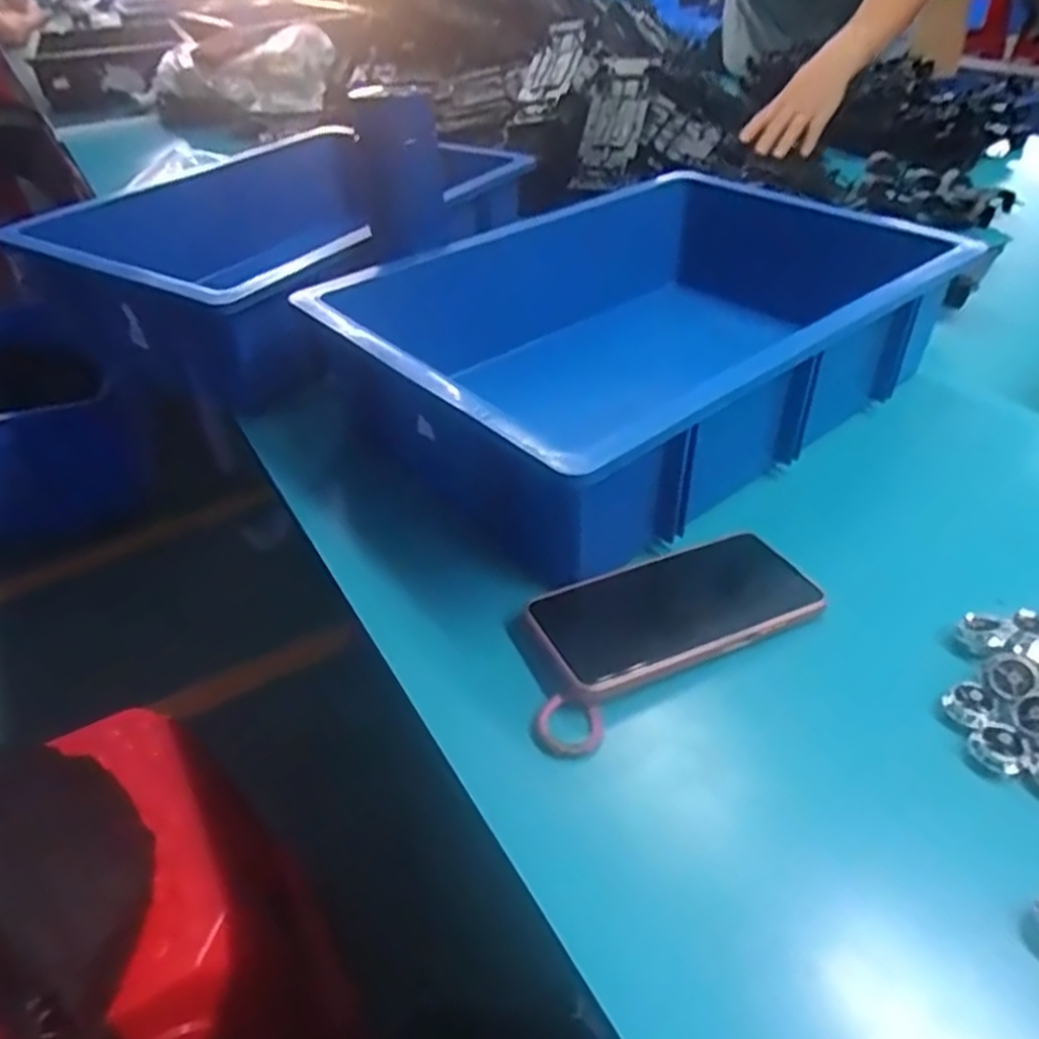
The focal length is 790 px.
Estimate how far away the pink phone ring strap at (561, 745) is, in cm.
40.4
